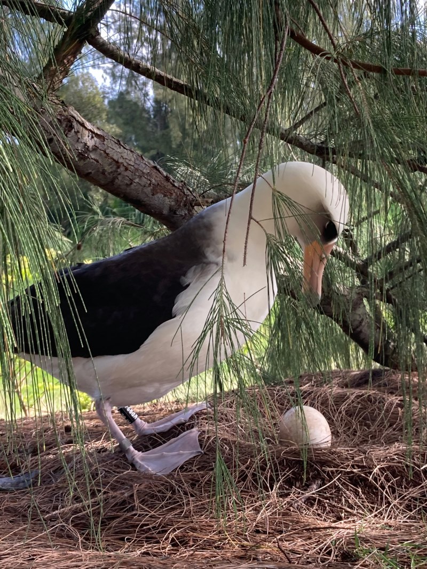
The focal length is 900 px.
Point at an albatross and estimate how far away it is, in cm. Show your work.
Pixel: (178, 300)
Endpoints: (60, 380), (338, 179)
Apparent size = sqrt((338 - 60)^2 + (380 - 179)^2) = 343 px
Actual size: about 54.8 cm
Depth = focal length * actual size / apparent size = 900 * 54.8 / 343 = 143.8 cm
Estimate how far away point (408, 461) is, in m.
1.386
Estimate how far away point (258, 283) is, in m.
1.406
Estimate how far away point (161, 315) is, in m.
1.424
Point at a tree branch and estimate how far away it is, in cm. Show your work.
Pixel: (114, 166)
Endpoints: (33, 107), (190, 217)
Apparent size = sqrt((190 - 33)^2 + (217 - 107)^2) = 192 px
Actual size: about 32.1 cm
Depth = focal length * actual size / apparent size = 900 * 32.1 / 192 = 150.5 cm
